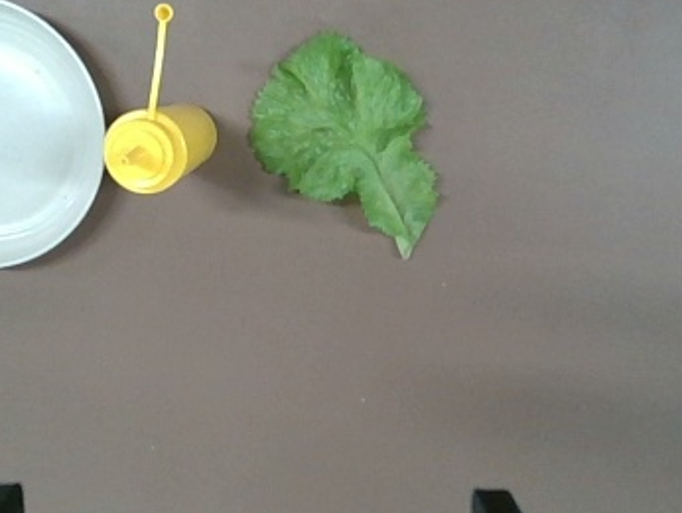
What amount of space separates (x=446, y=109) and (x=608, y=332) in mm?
210

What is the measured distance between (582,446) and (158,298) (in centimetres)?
35.1

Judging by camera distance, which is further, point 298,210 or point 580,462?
point 580,462

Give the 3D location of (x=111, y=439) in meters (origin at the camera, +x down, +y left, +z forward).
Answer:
(0.147, 0.186, 0.612)

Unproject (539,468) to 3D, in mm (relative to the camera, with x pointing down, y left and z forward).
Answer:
(167, -156, 616)

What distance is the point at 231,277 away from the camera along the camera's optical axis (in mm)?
583

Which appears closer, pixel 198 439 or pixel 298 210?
pixel 298 210

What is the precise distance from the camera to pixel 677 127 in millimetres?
558

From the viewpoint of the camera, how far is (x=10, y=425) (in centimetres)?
60.9

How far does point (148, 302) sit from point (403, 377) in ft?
0.674

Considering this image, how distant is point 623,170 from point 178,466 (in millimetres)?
414

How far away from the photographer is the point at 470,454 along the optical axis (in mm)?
614

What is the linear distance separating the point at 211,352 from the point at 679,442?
0.372 meters

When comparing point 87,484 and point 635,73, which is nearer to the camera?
point 635,73

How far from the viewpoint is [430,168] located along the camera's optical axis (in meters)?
0.559

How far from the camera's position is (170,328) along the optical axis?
1.940 ft

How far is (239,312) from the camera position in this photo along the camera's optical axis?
1.931ft

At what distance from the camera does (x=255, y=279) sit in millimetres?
583

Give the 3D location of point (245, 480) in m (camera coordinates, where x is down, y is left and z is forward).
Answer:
(0.180, 0.078, 0.619)

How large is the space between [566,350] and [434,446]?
0.418ft

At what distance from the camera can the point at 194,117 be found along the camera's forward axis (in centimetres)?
49.9
